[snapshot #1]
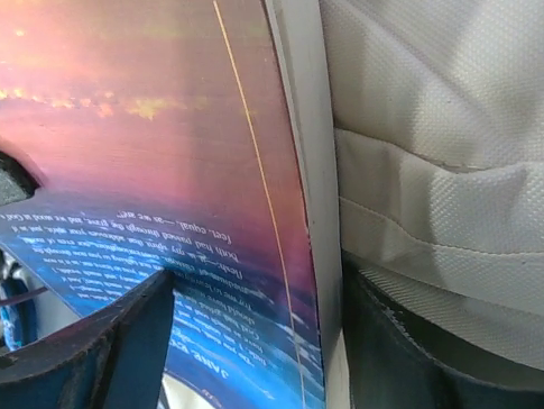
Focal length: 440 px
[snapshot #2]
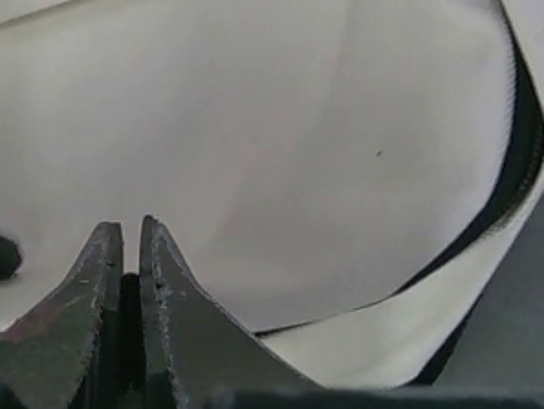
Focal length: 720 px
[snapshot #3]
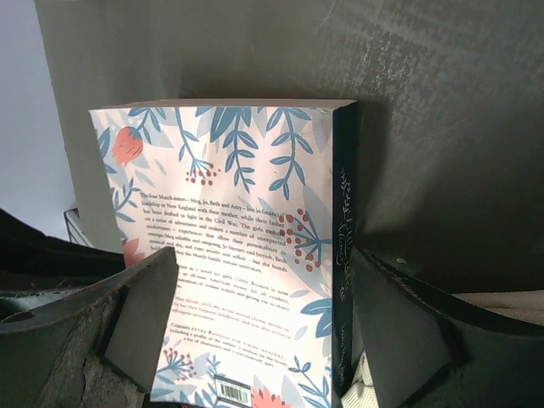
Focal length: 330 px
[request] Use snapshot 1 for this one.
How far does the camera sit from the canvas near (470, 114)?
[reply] 87 mm.
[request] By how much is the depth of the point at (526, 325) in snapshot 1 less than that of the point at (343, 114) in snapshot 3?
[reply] 22 mm.
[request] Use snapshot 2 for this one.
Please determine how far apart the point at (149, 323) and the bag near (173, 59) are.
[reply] 177 mm.
